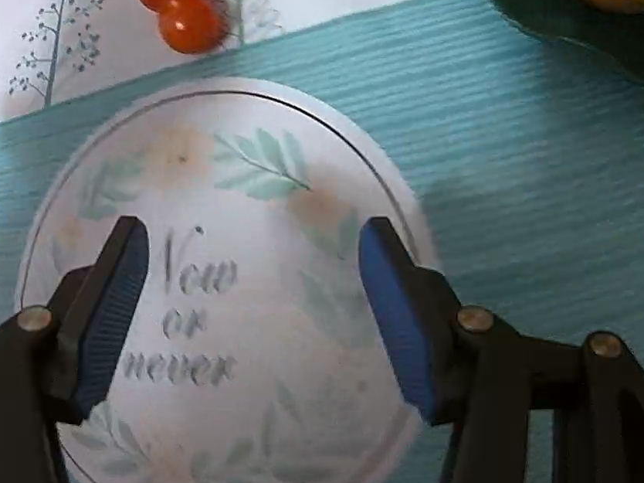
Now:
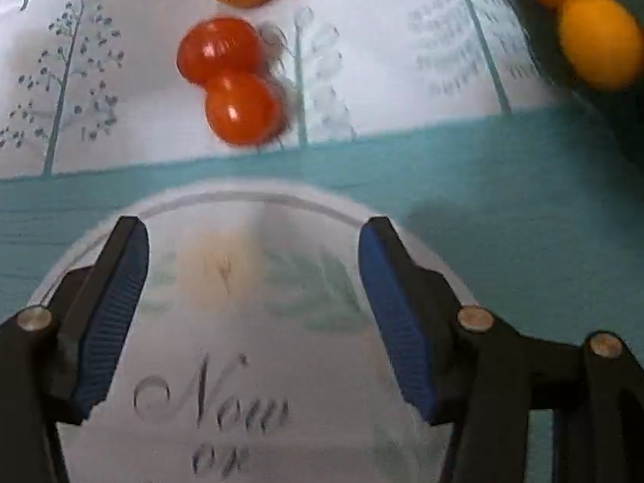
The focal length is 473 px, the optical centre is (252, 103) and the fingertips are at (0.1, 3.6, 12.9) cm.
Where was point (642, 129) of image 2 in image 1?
out of view
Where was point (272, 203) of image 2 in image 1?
[218, 96]
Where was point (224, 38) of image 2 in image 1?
out of view
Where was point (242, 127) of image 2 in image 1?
[190, 37]
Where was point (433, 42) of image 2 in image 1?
out of view
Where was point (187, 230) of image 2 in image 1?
[152, 129]
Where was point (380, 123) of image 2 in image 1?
[305, 19]
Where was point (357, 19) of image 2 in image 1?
out of view
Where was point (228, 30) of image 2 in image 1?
out of view
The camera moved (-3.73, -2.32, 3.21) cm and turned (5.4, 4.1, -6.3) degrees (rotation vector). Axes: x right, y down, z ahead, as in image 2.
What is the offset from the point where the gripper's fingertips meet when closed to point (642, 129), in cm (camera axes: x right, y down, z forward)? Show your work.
In image 1: out of view, so can't triangulate
Estimated depth ≈ 11.7 cm
Right of the camera ≈ 12.9 cm
Down from the camera ≈ 0.9 cm
From the fingertips = (right, down, depth) - fingertips = (12.9, 0.9, 11.7) - (0.1, 3.6, 12.9) = (12.8, -2.7, -1.2) cm
Between the fingers? no
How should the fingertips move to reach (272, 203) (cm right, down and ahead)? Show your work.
In image 1: (218, 96)
Lens distortion: small
Without the rotation = (218, 96) rotated by (-5.4, -4.1, 6.3) degrees = (182, 135)
Disparity in x = 182 - 272 = -90 px
Pixels from centre = 182 - 252 = -70 px
Depth = (focal length * move right - pixels from centre * move ahead) / disparity = (473 * (-3.73) - (-70) * 3.21) / (-90) = (-1764.29 - (-224.7)) / (-90) = -1539.59 / (-90) = 17.1 cm
Right of the camera = (x - centre x) * depth / focal length = (272 - 252) * 17.1 / 473 = 0.7 cm
Down from the camera = (y - centre y) * depth / focal length = (203 - 103) * 17.1 / 473 = 3.6 cm
From the fingertips = (right, down, depth) - fingertips = (0.7, 3.6, 17.1) - (0.1, 3.6, 12.9) = (0.6, 0.0, 4.2) cm
Between the fingers? no
